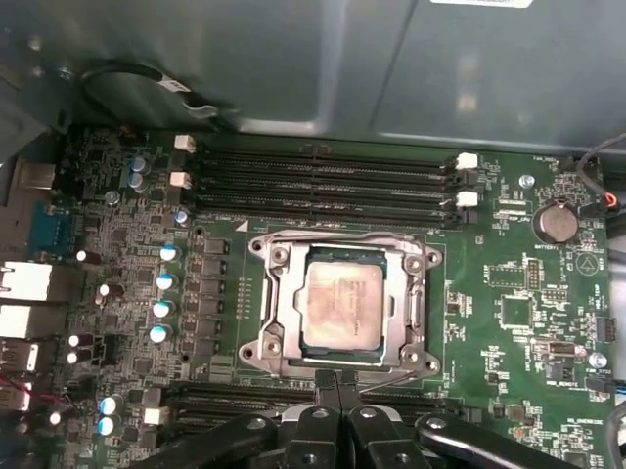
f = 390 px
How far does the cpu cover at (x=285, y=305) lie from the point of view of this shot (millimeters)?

That's 197 millimeters.

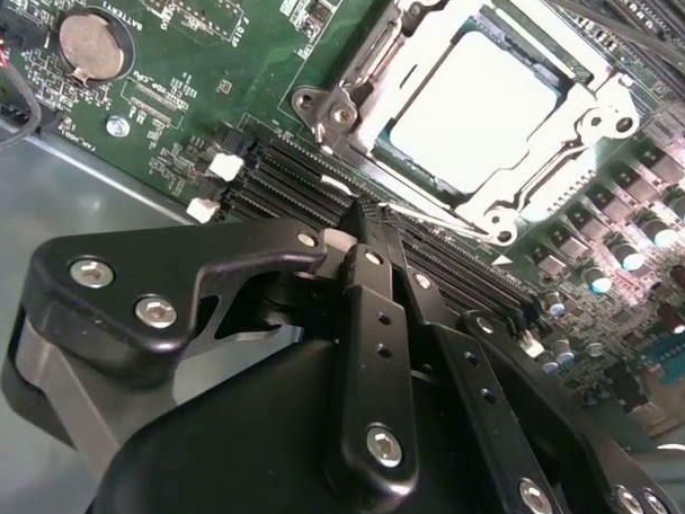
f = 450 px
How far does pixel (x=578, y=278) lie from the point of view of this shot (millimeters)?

That's 192 millimeters.

